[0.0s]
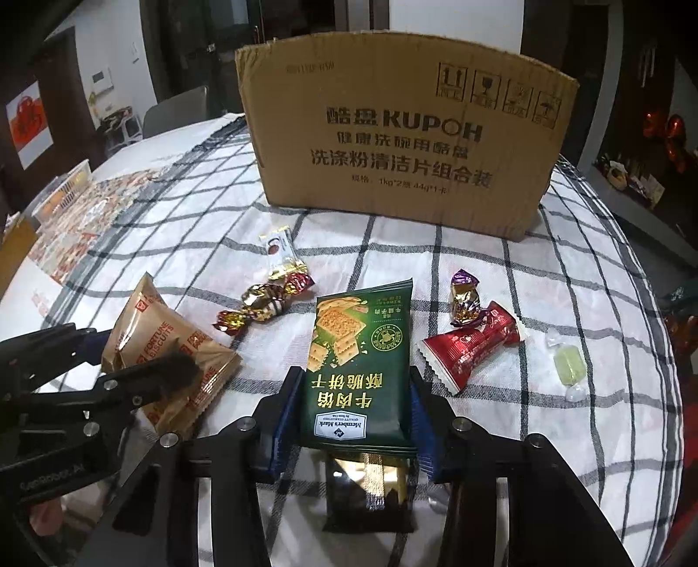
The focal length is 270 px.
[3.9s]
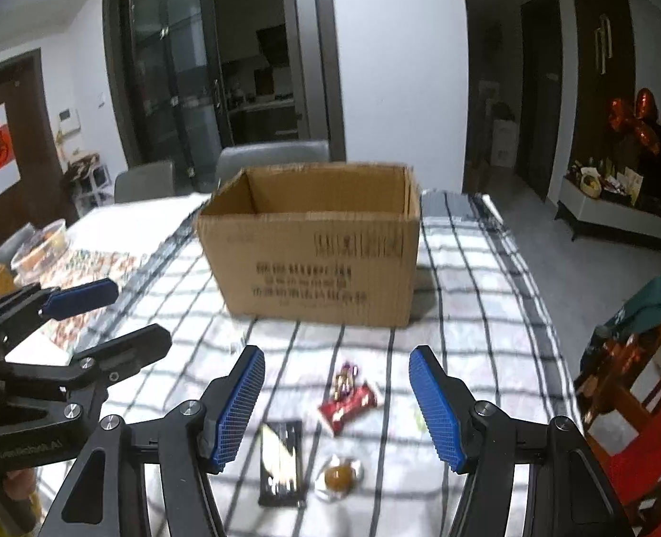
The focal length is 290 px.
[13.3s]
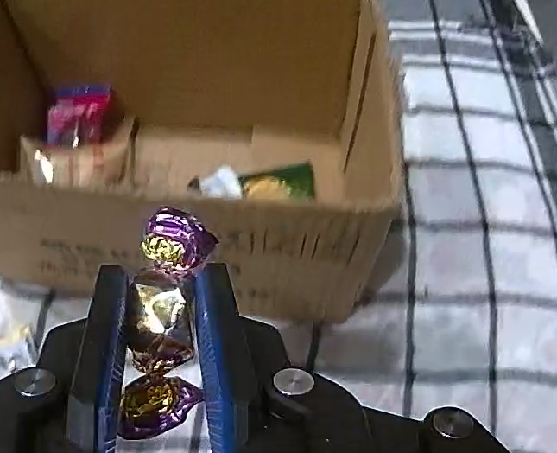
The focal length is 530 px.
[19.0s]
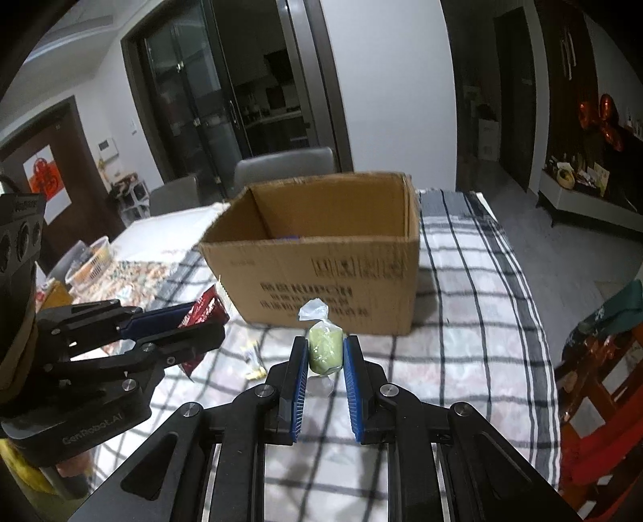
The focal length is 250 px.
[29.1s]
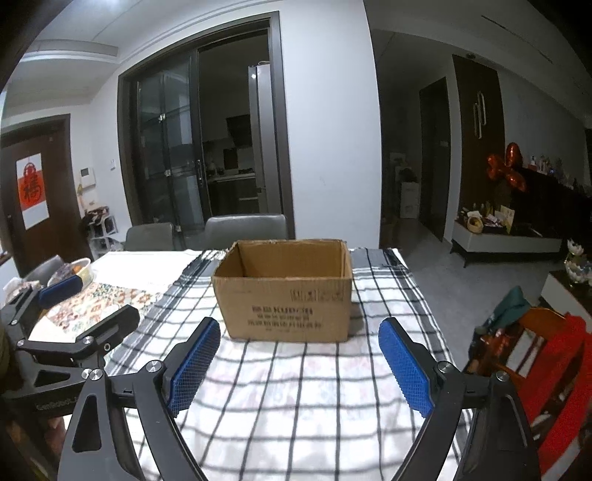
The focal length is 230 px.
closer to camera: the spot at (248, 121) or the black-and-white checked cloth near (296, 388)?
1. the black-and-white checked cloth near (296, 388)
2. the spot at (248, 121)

1

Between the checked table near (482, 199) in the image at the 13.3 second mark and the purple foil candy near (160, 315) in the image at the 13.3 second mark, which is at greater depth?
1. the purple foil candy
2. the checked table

2

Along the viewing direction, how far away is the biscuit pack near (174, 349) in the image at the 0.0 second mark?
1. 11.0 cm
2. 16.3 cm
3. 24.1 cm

1

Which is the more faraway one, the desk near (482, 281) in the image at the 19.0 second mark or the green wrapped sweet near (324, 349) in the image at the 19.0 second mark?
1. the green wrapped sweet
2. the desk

2

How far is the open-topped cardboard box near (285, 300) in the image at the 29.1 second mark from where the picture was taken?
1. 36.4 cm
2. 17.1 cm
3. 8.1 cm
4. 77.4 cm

1

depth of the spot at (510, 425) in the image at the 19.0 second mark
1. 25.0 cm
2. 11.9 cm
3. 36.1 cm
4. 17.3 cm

4

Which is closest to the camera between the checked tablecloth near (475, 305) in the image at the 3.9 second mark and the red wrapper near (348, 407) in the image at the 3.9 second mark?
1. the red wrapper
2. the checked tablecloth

1

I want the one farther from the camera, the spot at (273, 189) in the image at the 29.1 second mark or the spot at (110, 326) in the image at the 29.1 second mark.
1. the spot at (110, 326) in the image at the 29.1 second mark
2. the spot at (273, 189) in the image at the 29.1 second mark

2

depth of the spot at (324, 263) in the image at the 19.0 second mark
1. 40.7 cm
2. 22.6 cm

2

